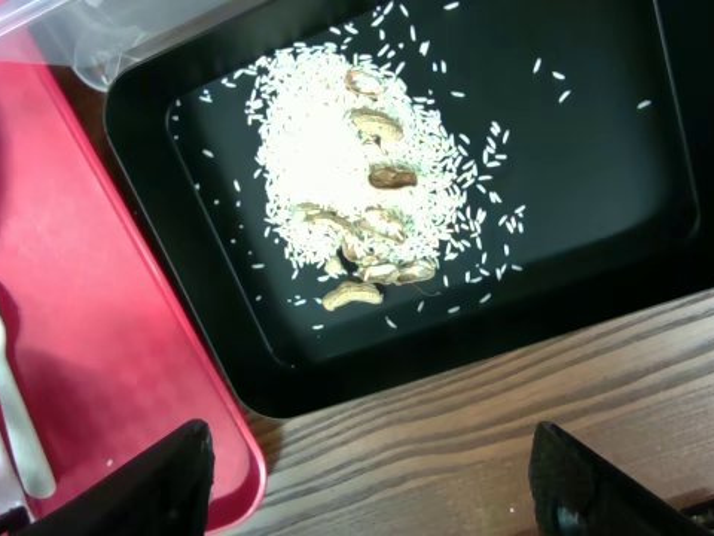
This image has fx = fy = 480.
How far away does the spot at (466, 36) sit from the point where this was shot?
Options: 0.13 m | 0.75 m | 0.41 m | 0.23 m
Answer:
0.23 m
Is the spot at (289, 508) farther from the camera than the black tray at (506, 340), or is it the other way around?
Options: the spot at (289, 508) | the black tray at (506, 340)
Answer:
the spot at (289, 508)
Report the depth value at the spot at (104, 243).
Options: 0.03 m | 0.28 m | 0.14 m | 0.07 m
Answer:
0.28 m
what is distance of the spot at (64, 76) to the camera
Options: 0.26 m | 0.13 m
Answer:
0.26 m
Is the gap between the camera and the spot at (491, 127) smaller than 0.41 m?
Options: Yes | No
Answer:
Yes
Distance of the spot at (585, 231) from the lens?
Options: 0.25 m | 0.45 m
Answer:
0.25 m
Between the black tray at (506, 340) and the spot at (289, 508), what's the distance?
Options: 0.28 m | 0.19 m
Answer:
0.19 m
